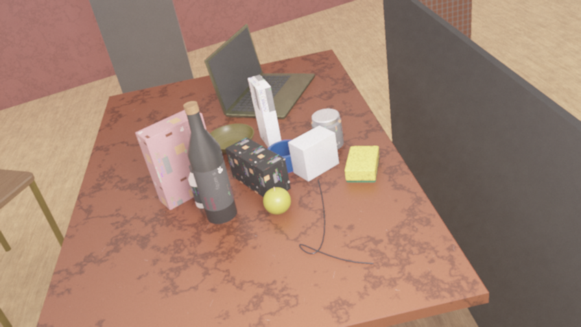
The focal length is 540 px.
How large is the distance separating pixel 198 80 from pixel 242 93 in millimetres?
287

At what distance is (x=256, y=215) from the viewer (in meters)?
1.281

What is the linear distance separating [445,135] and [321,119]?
0.472 m

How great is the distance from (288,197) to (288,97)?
23.21 inches

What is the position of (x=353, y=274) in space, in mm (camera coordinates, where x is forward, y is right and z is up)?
(1073, 125, -221)

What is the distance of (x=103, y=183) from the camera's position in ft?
4.969

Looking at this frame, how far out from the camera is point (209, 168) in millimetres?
1192

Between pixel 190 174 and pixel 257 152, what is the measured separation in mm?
174

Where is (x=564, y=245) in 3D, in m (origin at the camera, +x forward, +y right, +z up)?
(1.105, 0.564, -0.169)

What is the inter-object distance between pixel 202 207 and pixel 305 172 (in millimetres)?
273

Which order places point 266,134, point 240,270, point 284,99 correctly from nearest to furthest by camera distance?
point 240,270
point 266,134
point 284,99

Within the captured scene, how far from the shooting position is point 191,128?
116.4 cm

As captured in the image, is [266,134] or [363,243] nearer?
[363,243]

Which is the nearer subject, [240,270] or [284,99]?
[240,270]

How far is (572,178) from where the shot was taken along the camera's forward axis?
3.355 ft

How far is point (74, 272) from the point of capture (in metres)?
1.214

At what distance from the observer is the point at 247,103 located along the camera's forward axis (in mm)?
1772

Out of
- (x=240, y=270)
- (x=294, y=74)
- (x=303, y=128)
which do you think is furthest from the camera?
(x=294, y=74)

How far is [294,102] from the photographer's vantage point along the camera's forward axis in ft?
5.671

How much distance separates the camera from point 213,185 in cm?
121.6

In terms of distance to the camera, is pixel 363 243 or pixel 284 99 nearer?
pixel 363 243

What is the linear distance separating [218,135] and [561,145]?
3.060 ft

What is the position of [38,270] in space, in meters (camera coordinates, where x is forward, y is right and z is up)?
(2.355, -1.105, -0.471)
